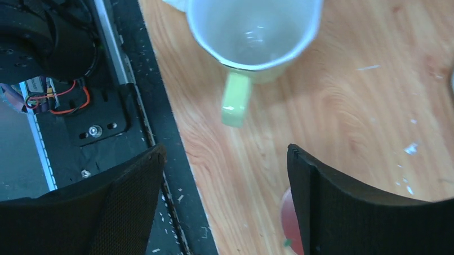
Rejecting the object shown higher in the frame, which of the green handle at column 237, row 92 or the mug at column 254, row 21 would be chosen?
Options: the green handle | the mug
the green handle
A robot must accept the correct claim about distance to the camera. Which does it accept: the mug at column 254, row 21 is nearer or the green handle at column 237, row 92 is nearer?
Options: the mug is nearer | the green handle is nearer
the green handle is nearer
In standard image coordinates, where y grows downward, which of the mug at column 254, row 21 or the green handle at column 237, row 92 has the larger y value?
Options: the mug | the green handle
the green handle
